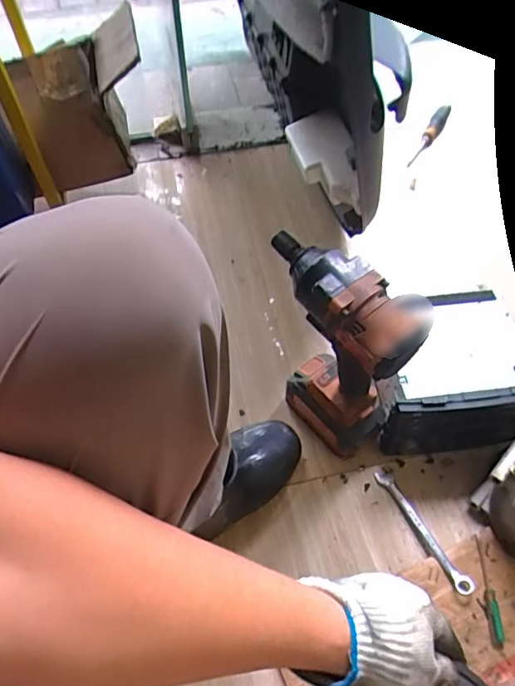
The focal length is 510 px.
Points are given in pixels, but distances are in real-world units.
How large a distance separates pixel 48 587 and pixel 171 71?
1.378 metres

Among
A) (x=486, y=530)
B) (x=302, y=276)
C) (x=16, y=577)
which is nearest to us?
(x=16, y=577)

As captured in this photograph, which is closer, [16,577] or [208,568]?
[16,577]

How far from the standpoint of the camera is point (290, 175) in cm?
101.5

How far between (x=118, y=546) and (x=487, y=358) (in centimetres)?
57.3

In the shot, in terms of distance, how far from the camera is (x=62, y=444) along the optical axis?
0.249 metres

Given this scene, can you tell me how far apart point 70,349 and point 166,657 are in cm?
15.5

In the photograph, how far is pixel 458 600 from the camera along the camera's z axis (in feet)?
1.992

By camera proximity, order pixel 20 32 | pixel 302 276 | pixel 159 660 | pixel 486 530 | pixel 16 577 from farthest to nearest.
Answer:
pixel 20 32, pixel 486 530, pixel 302 276, pixel 159 660, pixel 16 577

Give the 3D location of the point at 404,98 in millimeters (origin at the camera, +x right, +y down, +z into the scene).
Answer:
(159, -264, 553)

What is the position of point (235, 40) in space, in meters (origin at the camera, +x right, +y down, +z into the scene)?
(-0.064, -0.881, 1.494)

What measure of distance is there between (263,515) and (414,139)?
0.851 metres

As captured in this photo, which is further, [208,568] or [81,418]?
[208,568]

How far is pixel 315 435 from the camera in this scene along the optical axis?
730mm

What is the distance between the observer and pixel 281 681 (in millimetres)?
573

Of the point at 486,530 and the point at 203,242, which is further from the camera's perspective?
the point at 203,242

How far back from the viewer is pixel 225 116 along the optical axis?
1223 mm

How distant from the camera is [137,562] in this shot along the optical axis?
242mm

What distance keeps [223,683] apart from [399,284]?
2.269 ft

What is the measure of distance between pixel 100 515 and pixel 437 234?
3.137 feet

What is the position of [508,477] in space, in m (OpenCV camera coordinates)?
(0.284, 0.152, 0.581)

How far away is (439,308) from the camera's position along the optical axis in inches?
27.98

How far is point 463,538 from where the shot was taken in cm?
65.3
